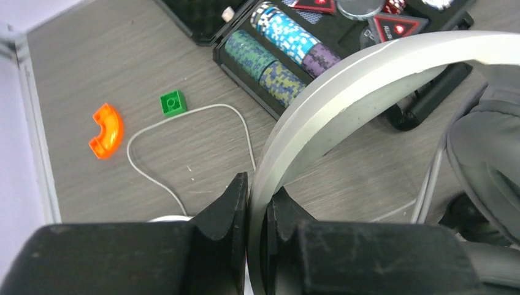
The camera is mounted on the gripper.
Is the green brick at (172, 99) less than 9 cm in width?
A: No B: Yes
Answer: B
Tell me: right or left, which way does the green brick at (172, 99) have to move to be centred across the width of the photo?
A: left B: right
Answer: B
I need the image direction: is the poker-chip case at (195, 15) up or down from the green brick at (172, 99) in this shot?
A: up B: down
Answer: A
